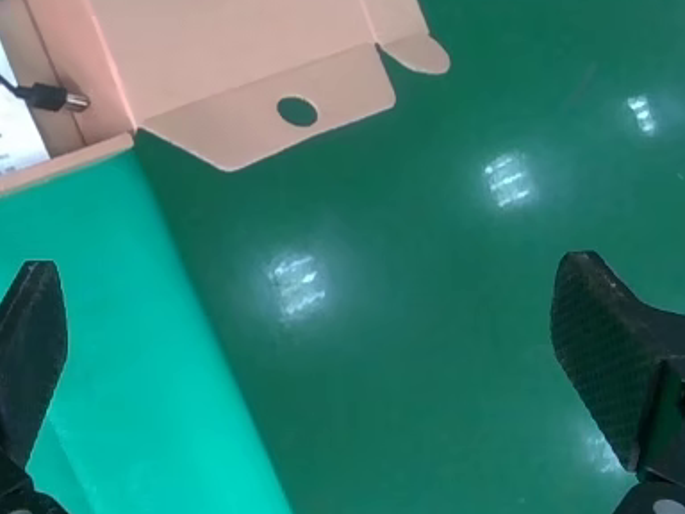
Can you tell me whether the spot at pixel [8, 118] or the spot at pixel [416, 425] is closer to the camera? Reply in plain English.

When the spot at pixel [8, 118] and the spot at pixel [416, 425] are compared by distance to the camera, the closer is the spot at pixel [8, 118].

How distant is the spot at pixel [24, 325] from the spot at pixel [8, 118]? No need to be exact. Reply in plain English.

The estimated distance from the spot at pixel [24, 325] to the spot at pixel [8, 118] is 31 cm.

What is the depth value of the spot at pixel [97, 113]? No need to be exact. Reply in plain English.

The scene depth at the spot at pixel [97, 113] is 40 cm.

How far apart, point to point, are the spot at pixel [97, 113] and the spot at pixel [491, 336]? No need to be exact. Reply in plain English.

The distance from the spot at pixel [97, 113] to the spot at pixel [491, 336] is 37 cm.

